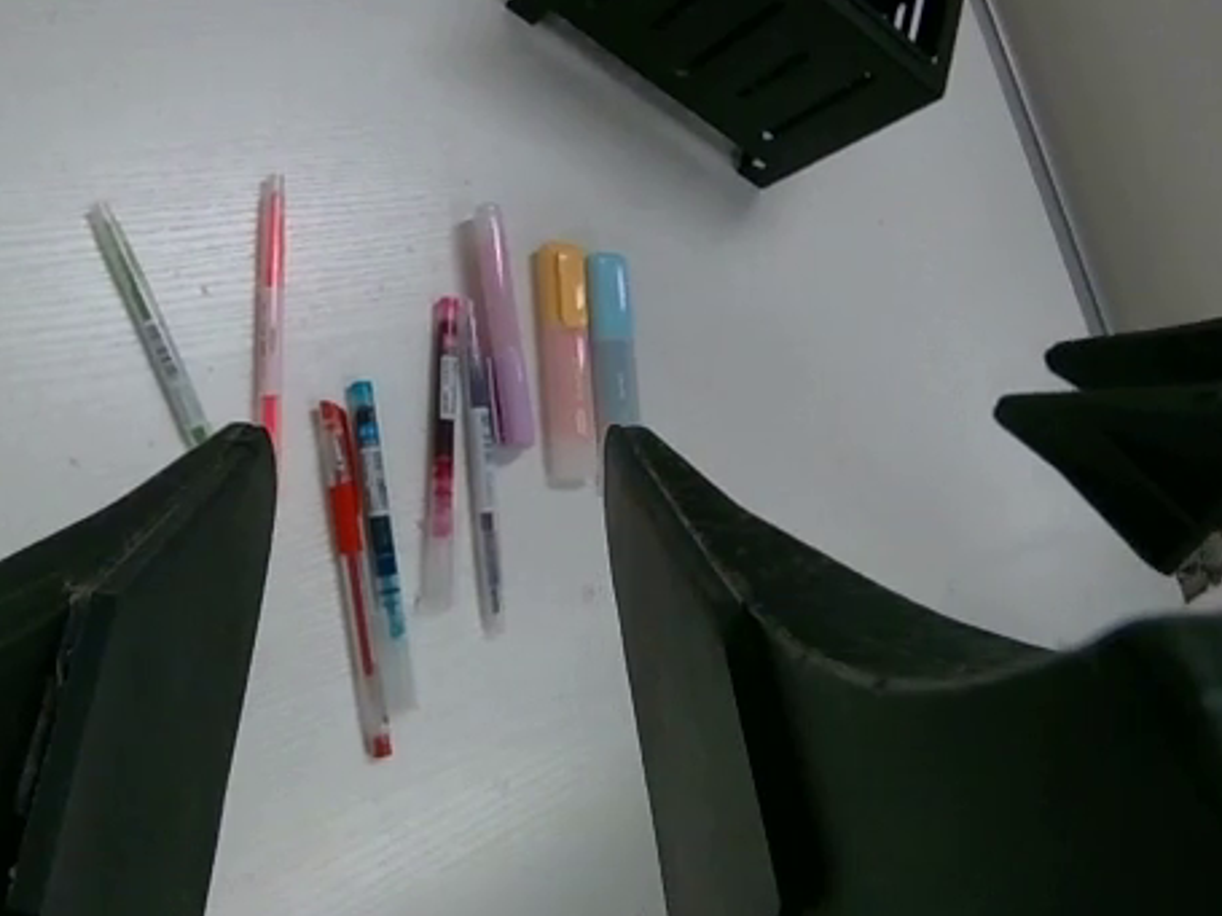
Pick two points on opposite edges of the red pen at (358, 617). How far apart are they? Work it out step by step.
Physical size ≈ 14.8 cm
Endpoints: (330, 400), (376, 757)
Apparent size = √((376 - 330)² + (757 - 400)²) = 360 px
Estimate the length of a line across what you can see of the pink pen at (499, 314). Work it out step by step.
Physical size ≈ 11.6 cm
Endpoints: (485, 205), (517, 447)
Apparent size = √((517 - 485)² + (447 - 205)²) = 244 px
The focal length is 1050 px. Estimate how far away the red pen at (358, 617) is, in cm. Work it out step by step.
Distance = focal length × physical size / apparent size = 1050 × 14.8 / 360 = 43.2 cm
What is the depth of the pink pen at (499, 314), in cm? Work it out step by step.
Distance = focal length × physical size / apparent size = 1050 × 11.6 / 244 = 49.9 cm
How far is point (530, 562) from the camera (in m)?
0.486
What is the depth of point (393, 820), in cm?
42.9
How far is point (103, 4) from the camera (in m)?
0.453
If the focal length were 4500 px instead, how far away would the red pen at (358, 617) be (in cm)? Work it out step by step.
Distance = focal length × physical size / apparent size = 4500 × 14.8 / 360 = 185.0 cm
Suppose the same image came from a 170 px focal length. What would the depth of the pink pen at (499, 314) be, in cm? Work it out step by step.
Distance = focal length × physical size / apparent size = 170 × 11.6 / 244 = 8.1 cm
